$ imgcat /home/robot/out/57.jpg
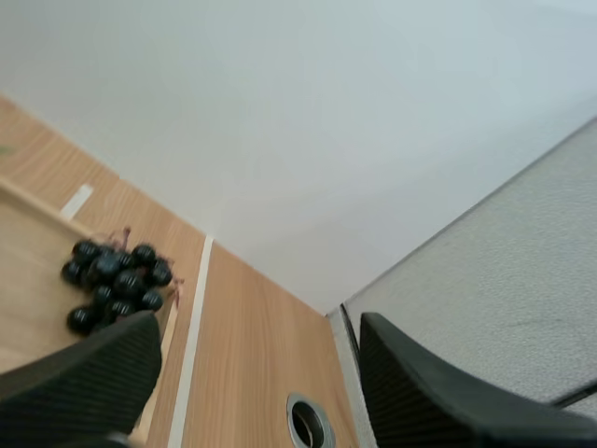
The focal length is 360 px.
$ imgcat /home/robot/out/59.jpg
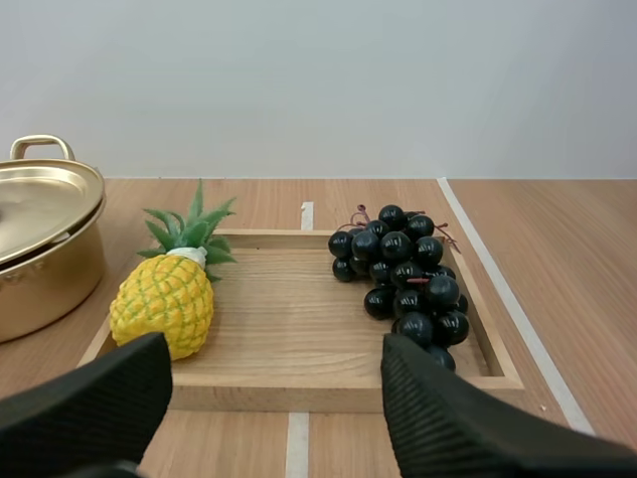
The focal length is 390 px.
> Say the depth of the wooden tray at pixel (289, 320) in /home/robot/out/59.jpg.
Looks like 28.4 centimeters.
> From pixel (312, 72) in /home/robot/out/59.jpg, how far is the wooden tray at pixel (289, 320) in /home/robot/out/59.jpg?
About 27.7 centimeters apart.
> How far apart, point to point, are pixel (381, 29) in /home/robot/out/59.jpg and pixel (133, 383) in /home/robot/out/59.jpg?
Close to 40.8 centimeters.
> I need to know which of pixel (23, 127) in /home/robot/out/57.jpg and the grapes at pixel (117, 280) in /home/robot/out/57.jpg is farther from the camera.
Pixel (23, 127) in /home/robot/out/57.jpg.
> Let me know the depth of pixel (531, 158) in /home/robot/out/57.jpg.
About 51.3 centimeters.
